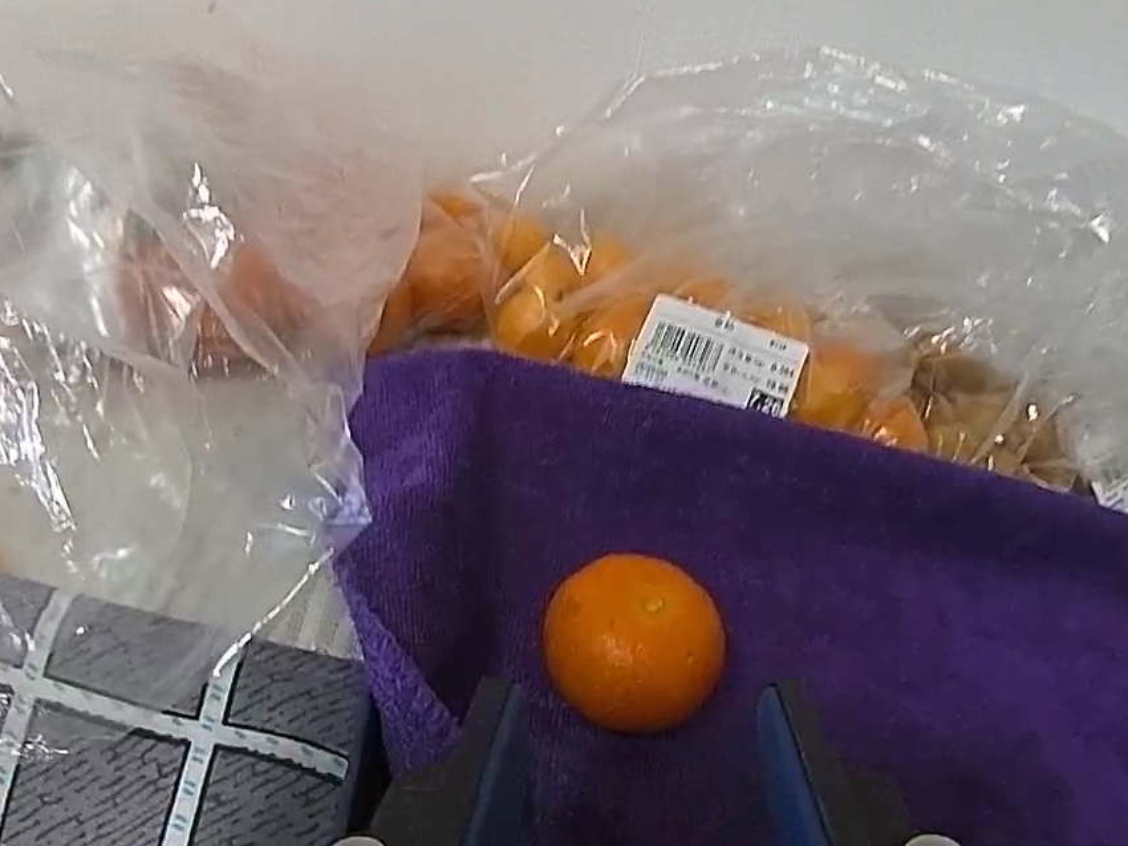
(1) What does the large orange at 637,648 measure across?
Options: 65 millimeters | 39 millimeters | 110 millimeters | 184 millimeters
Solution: 39 millimeters
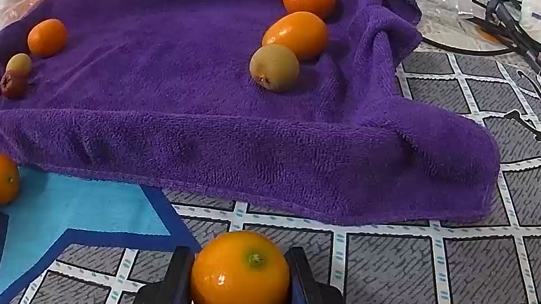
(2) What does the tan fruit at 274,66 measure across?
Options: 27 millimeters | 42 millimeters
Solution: 27 millimeters
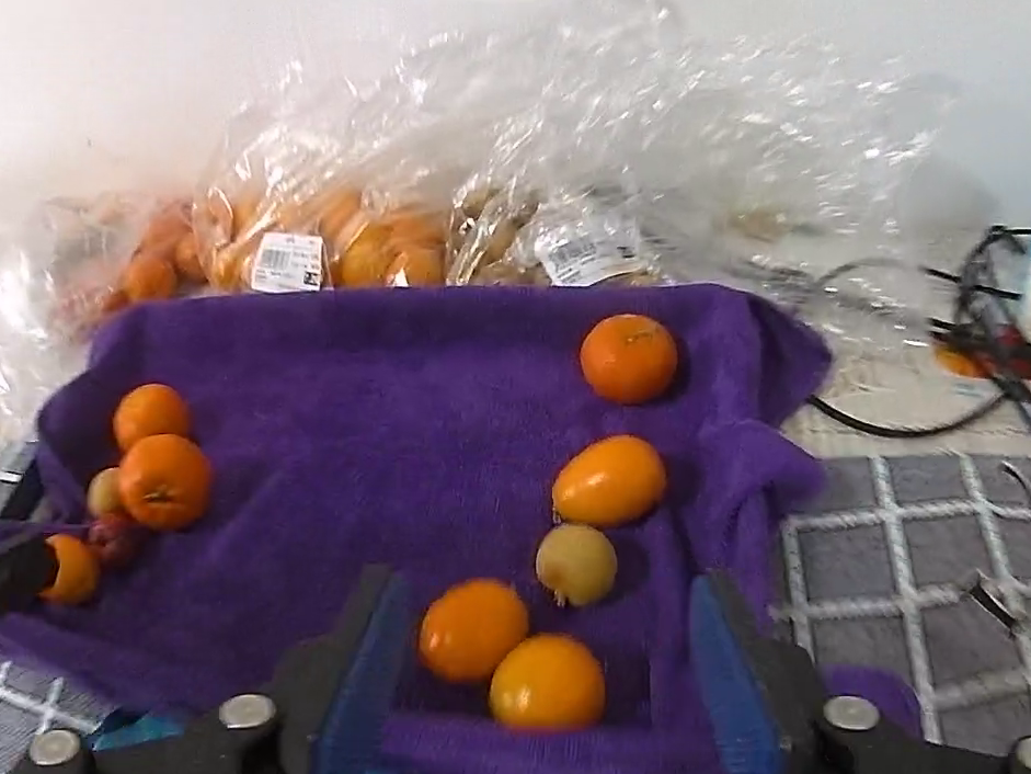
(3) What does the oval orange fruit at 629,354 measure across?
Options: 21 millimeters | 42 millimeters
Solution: 42 millimeters
